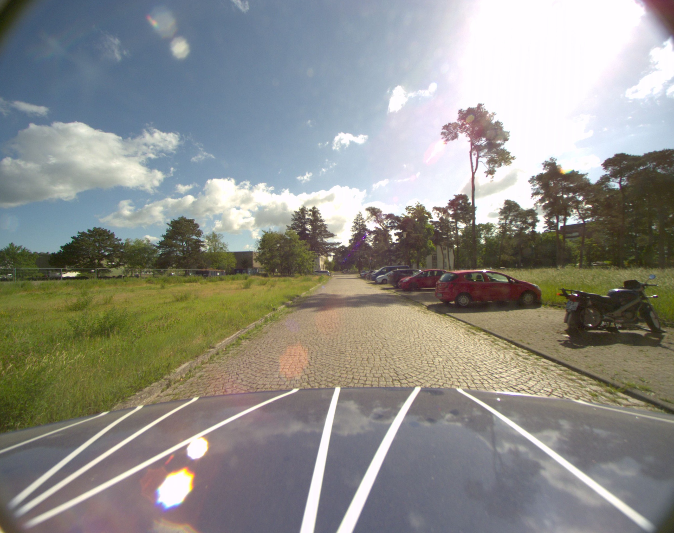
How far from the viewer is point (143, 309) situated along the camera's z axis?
1019 cm

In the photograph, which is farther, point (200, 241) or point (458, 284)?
point (200, 241)

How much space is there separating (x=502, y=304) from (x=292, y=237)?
42840 mm

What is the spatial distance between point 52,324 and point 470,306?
1406 cm

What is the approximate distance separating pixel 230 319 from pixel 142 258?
89319 millimetres

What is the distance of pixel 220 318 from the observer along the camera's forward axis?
774cm

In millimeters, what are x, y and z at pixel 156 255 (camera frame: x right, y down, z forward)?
(-58398, -4239, 76022)

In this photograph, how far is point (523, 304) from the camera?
9167 mm

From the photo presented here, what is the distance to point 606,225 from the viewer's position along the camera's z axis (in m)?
50.7

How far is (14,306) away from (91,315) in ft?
20.6

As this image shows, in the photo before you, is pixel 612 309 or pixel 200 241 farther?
pixel 200 241

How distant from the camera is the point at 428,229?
62.1m

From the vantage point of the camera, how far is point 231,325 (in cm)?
645

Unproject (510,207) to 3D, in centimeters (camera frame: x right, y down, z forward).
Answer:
(5167, -1839, 7115)

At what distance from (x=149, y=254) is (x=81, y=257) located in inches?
686

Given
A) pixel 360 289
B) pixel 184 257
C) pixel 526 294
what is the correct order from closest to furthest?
pixel 526 294, pixel 360 289, pixel 184 257

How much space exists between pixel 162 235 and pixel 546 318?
84647 millimetres

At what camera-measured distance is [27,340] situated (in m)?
5.46

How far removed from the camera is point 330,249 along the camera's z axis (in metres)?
68.0

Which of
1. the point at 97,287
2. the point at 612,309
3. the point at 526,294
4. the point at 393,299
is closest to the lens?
the point at 612,309

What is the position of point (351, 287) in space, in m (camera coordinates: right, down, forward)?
(1.29, 1.84, 23.92)

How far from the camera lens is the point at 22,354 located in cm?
400

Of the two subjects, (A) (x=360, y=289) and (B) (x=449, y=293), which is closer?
(B) (x=449, y=293)
